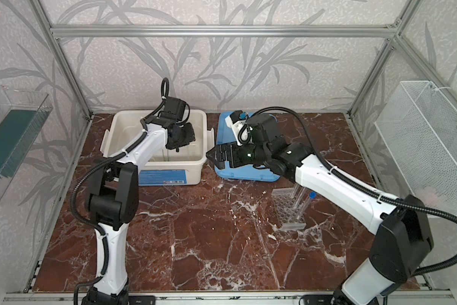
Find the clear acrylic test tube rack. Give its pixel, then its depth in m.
(284, 200), 0.940 m
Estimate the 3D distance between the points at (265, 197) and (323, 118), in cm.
49.4
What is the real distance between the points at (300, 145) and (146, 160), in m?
0.35
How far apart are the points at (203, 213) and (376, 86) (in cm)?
85.5
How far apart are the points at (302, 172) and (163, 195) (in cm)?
55.8
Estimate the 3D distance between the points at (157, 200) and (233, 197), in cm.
26.5
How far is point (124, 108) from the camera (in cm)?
126.9
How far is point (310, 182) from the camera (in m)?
0.56
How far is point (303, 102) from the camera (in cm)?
126.1
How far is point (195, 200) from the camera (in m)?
0.97
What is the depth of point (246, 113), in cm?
73.2
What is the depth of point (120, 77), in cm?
114.5
